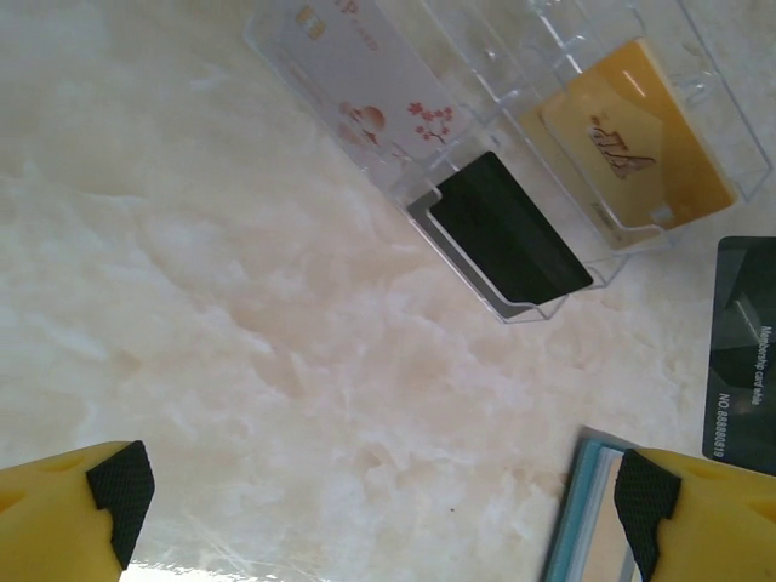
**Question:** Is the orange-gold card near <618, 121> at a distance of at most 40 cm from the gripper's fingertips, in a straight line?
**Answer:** Yes

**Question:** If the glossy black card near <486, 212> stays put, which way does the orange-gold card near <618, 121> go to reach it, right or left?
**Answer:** Left

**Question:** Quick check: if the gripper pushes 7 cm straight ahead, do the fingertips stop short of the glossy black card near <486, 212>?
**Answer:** Yes

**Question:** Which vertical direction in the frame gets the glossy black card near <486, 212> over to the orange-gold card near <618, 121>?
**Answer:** Up

